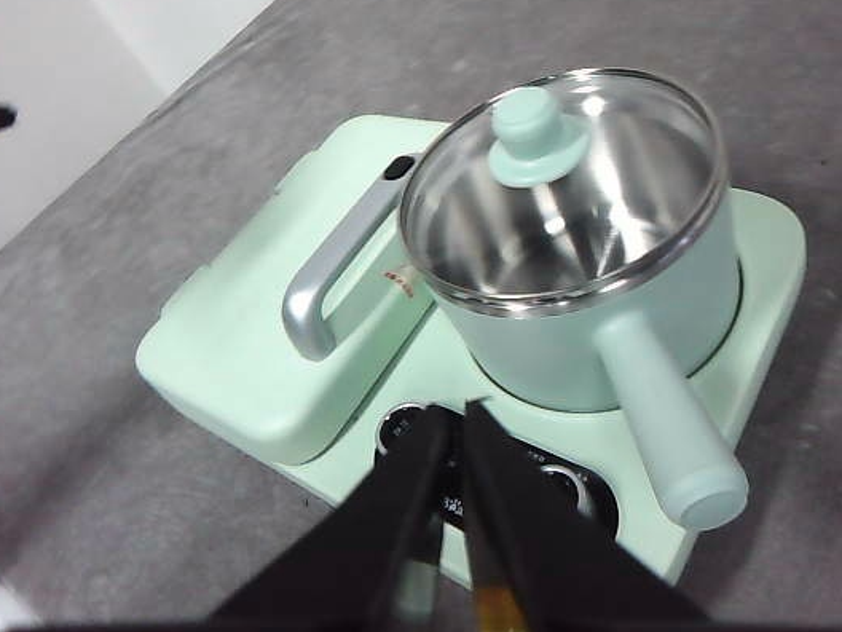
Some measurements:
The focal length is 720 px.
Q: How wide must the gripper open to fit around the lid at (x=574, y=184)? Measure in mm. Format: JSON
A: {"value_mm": 101}
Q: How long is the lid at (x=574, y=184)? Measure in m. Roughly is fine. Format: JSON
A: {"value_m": 0.15}
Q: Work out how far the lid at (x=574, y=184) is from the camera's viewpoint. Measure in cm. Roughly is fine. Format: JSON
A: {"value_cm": 32}
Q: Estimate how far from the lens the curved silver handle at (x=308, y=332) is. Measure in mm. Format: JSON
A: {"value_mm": 389}
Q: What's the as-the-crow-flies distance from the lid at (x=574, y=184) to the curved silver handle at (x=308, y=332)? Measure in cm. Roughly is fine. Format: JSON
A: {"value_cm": 17}
